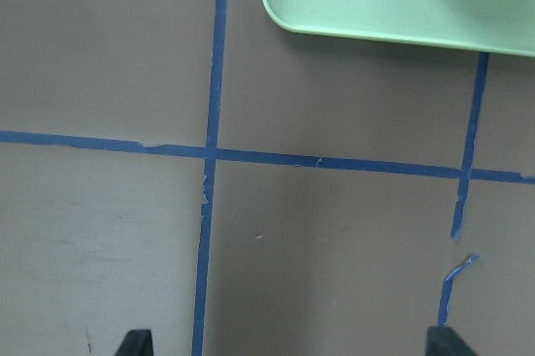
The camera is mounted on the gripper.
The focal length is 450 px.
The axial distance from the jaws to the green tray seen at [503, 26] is 291 mm.
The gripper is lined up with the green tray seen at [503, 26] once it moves 204 mm right and 167 mm up.
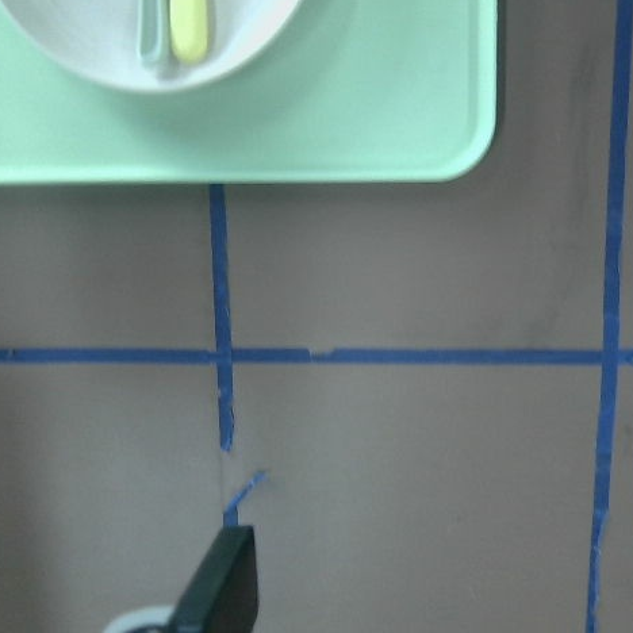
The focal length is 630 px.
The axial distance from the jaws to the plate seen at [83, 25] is 224 mm.
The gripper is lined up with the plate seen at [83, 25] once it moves 196 mm left and 202 mm up.
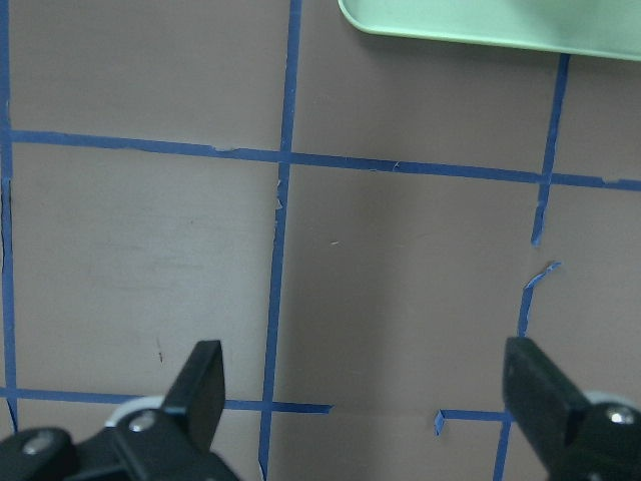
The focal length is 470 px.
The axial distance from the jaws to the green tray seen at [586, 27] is 294 mm.
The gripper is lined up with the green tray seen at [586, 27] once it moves 207 mm right and 168 mm up.
